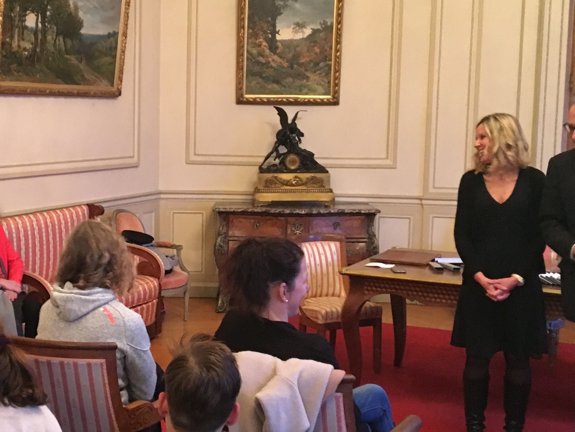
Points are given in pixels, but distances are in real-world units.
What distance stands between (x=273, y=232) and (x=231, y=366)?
5.42 m

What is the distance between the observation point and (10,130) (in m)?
6.12

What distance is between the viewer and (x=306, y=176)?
7687 millimetres

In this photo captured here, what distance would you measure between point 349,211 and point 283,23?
1.69m

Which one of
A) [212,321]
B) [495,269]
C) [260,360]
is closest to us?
[260,360]

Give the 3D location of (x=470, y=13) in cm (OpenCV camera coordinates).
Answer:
(145, -161, 772)

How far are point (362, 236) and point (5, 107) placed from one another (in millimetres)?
3035

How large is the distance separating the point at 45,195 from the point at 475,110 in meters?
3.52

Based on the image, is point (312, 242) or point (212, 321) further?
point (212, 321)

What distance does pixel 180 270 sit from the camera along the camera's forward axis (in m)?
6.98

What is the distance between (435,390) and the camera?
5.47 m

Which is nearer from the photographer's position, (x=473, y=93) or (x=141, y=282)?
(x=141, y=282)

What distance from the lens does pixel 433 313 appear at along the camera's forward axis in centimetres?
757

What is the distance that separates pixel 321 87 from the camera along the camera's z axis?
314 inches

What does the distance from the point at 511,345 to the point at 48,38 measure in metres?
3.81

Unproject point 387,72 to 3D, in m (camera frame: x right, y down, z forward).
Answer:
(0.81, -1.19, 7.93)

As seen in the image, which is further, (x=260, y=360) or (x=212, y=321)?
(x=212, y=321)

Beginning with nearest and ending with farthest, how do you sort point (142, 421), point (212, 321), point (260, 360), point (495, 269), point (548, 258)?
point (260, 360) < point (142, 421) < point (495, 269) < point (548, 258) < point (212, 321)

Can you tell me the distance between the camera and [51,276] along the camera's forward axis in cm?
625

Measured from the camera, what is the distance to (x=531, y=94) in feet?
25.1

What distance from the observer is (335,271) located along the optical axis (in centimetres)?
589

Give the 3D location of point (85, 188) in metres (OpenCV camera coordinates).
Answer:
(-1.53, -0.21, 6.99)

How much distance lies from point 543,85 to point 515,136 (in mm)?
3590
